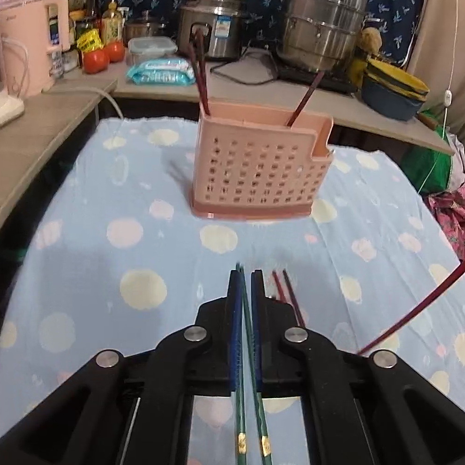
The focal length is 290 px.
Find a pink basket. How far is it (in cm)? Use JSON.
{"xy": [258, 167], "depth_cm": 35.6}
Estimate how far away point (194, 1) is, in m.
0.754
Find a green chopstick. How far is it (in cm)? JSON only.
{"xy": [265, 448], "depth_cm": 19.0}
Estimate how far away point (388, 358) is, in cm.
6.3
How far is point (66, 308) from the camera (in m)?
0.252
